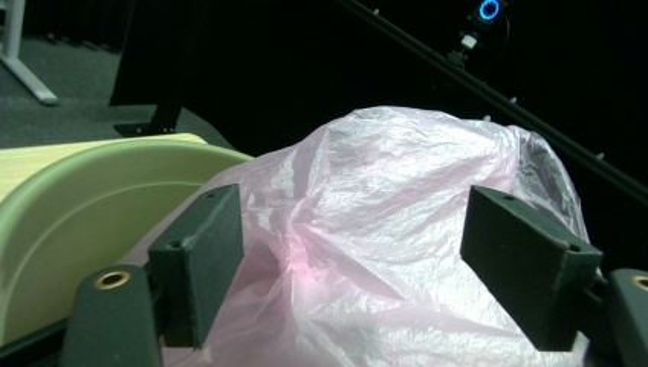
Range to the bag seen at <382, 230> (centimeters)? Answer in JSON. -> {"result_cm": 16.0}
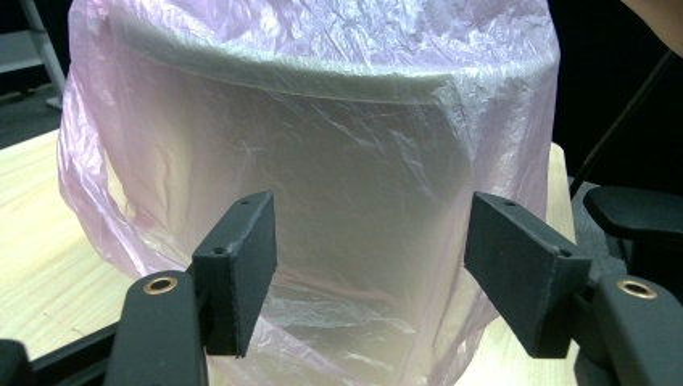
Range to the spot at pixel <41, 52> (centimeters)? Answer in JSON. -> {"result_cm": 158.7}
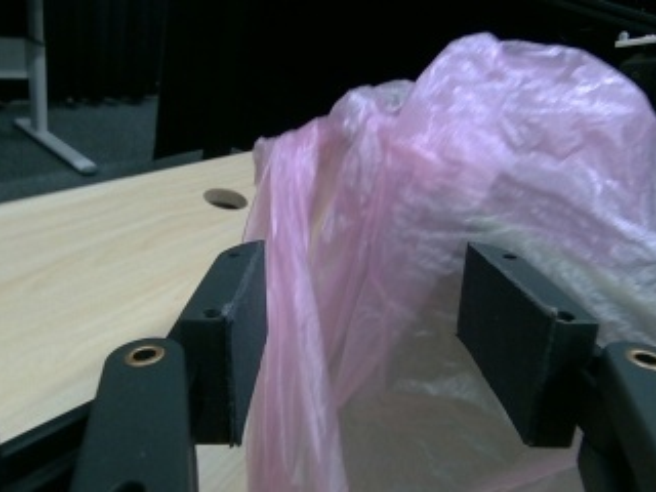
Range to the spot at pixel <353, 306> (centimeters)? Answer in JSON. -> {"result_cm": 13.3}
